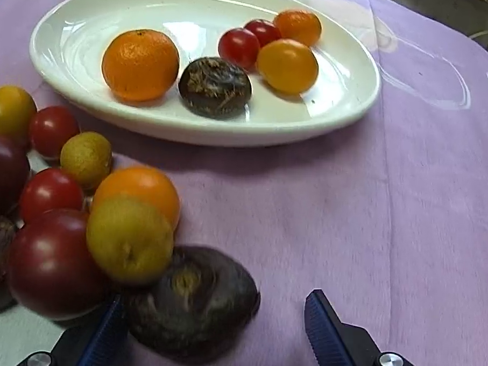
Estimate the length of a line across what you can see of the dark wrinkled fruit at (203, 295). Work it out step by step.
Actual size ≈ 4.1 cm
Edges: (147, 346), (240, 264)
Size in the image = √((240 - 147)² + (346 - 264)²) = 124 px
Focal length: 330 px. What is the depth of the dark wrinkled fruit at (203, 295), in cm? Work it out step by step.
Depth = focal length × actual size / size in the image = 330 × 4.1 / 124 = 10.9 cm
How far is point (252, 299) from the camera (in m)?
0.104
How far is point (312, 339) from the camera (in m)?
0.109
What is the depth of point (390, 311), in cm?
12.9
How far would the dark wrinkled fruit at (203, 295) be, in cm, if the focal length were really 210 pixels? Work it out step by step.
Depth = focal length × actual size / size in the image = 210 × 4.1 / 124 = 6.9 cm
